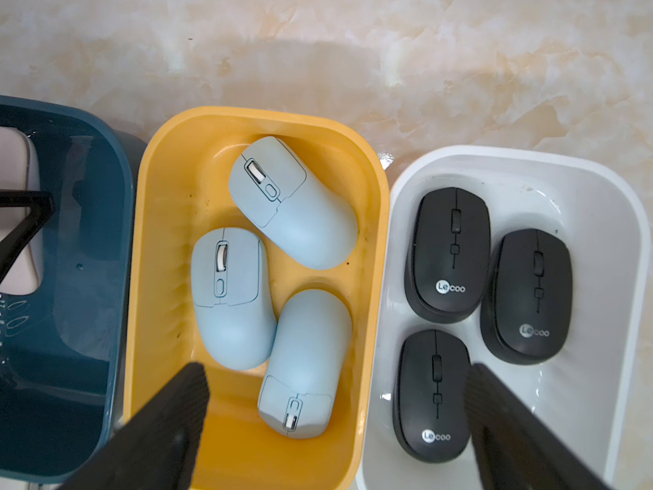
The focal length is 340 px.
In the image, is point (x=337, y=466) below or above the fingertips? In the image, point (x=337, y=466) is below the fingertips.
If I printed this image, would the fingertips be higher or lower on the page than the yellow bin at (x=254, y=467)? The fingertips are higher in the image.
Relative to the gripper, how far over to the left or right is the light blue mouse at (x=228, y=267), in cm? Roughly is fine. Maybe 8 centimetres left.
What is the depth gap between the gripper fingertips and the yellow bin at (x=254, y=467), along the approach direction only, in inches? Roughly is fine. 3 inches along the approach axis.
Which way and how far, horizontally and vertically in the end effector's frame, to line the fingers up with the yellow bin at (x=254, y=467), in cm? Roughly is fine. It's 6 centimetres left and 19 centimetres down.
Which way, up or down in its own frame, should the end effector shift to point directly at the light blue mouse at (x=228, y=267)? It's down.
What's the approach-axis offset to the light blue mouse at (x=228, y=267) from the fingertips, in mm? About 139 millimetres, forward only.
